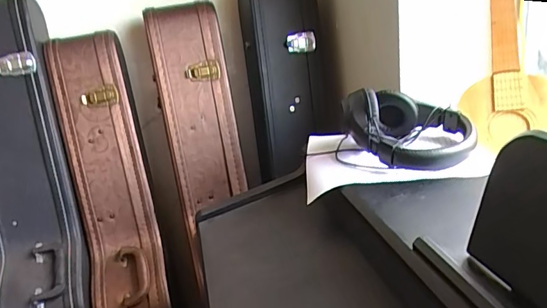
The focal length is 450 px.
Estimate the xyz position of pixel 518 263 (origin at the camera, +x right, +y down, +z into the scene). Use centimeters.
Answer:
(21.4, 9.6, 38.9)

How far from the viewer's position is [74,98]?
39.11 inches

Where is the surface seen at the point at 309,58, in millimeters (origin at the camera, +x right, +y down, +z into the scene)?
(92, -247, 1152)

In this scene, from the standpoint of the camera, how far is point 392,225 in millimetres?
483

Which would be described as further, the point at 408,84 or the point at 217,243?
the point at 408,84

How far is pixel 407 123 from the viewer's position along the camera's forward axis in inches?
28.49

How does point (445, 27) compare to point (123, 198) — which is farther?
point (123, 198)

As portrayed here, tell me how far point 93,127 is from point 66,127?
5.6 centimetres

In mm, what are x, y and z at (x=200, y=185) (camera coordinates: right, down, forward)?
(-175, 76, 1069)

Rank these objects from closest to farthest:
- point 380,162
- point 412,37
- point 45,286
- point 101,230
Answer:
point 380,162 → point 412,37 → point 45,286 → point 101,230

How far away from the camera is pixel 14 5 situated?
0.953 metres

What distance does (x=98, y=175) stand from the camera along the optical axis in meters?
1.002

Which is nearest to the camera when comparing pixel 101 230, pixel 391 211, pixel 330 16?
pixel 391 211

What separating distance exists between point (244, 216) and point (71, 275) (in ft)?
1.470

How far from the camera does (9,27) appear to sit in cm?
97.3

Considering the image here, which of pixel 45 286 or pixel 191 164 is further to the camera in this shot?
pixel 191 164

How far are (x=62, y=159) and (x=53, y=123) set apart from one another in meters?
0.084

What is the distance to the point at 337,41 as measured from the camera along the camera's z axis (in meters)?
1.204

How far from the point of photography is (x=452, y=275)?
0.385 m

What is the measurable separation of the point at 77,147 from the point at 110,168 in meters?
0.086

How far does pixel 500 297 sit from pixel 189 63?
0.899 meters

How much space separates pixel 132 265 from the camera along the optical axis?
0.995 metres

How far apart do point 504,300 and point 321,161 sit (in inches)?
15.34
